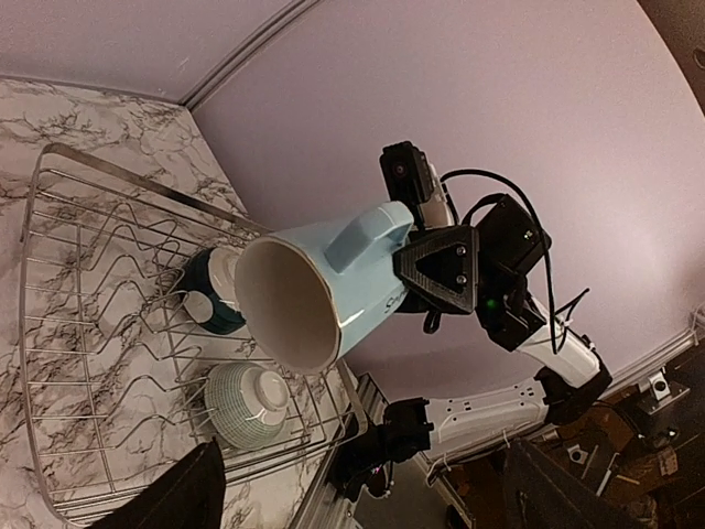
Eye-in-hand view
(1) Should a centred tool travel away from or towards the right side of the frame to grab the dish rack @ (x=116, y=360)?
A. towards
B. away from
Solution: B
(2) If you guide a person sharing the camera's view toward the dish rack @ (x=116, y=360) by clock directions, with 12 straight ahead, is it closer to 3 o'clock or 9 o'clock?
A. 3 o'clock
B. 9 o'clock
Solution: B
